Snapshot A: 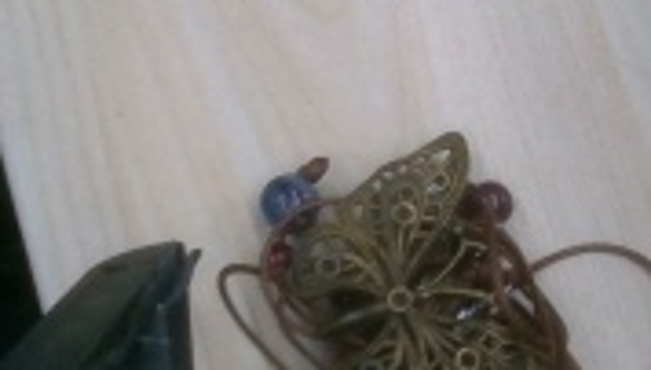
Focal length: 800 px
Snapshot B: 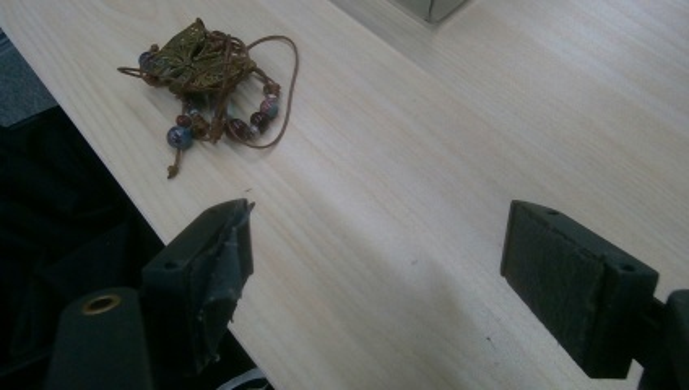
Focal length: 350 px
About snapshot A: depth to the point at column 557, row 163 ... 14.0 cm
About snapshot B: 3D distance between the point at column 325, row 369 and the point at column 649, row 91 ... 18.6 cm
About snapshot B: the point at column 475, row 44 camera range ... 17.4 cm
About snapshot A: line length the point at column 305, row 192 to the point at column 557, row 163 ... 4.6 cm
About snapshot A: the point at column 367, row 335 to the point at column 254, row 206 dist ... 3.1 cm
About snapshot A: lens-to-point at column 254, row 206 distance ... 13.8 cm
